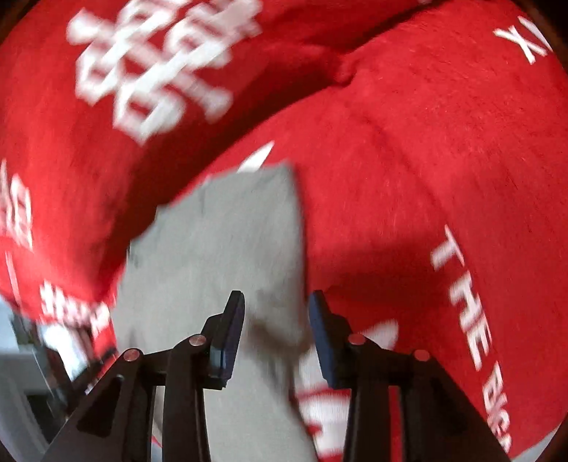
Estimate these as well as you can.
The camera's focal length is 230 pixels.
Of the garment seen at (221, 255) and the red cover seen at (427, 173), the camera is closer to the red cover.
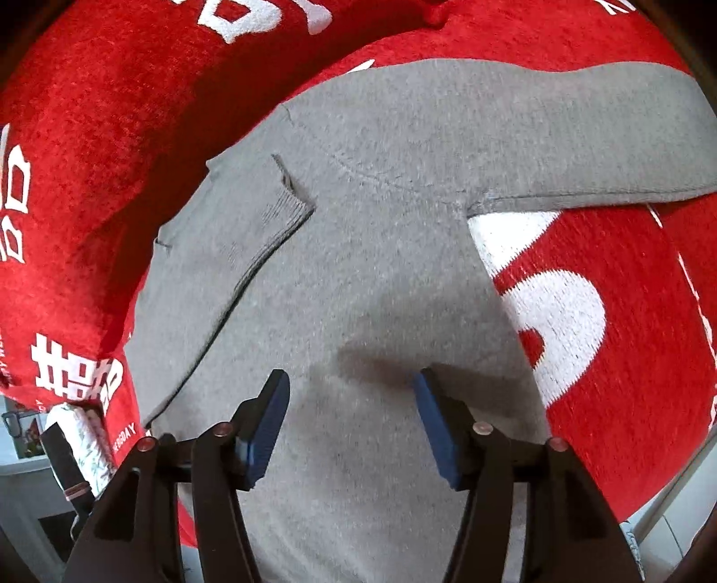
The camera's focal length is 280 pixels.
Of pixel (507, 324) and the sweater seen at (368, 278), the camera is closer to pixel (507, 324).
